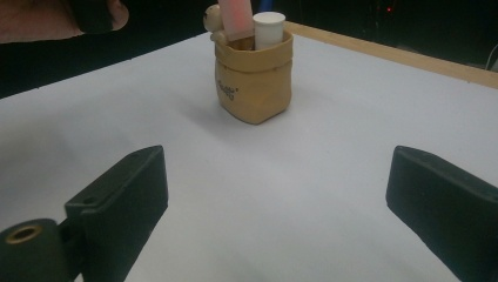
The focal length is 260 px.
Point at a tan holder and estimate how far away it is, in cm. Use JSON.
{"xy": [251, 72], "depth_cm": 22.4}
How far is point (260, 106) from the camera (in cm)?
24.5
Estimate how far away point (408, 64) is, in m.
0.375
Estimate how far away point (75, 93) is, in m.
0.333
